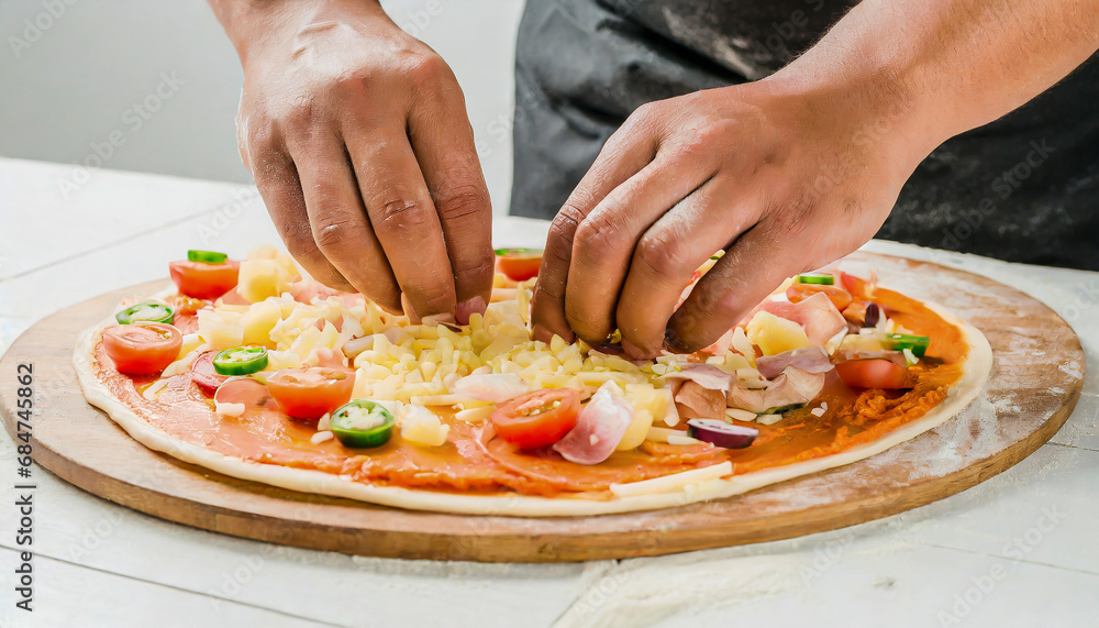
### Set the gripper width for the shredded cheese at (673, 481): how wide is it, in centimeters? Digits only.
0.5

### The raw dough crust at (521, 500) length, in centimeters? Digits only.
31.3

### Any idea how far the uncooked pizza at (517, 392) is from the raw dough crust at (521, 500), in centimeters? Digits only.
7.0

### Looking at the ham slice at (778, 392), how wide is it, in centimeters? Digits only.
4.0

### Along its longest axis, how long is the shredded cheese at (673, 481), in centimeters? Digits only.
4.3

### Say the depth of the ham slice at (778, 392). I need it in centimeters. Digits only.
52.1

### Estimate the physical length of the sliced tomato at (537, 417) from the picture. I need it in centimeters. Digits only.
3.2

